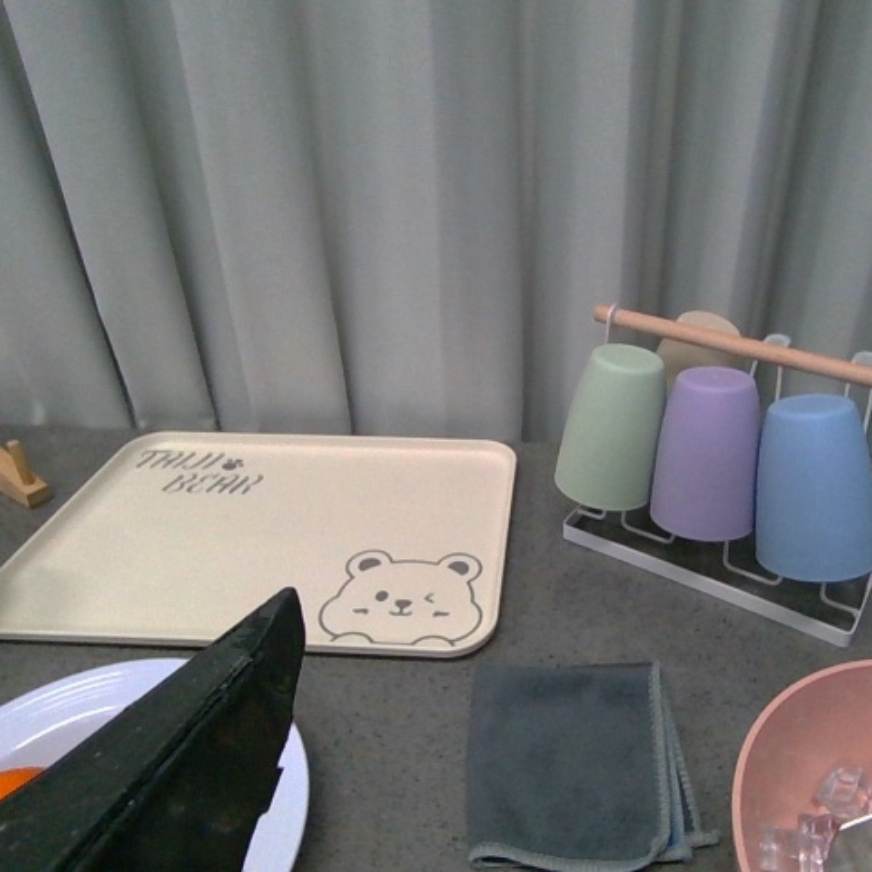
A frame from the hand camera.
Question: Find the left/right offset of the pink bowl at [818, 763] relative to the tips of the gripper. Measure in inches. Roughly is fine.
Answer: 6in to the right.

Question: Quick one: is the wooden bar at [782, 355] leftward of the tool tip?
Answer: No.

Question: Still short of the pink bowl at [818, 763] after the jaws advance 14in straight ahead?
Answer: No.

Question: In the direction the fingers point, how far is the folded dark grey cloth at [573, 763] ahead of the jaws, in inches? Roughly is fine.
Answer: 7in.

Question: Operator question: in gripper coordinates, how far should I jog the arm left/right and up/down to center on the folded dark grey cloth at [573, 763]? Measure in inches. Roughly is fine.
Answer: 1in to the right / 11in down.

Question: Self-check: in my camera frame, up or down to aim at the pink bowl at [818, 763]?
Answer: Down.

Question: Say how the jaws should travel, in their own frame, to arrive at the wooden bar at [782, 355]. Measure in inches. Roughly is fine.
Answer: 7in to the right / 5in down / 16in forward.

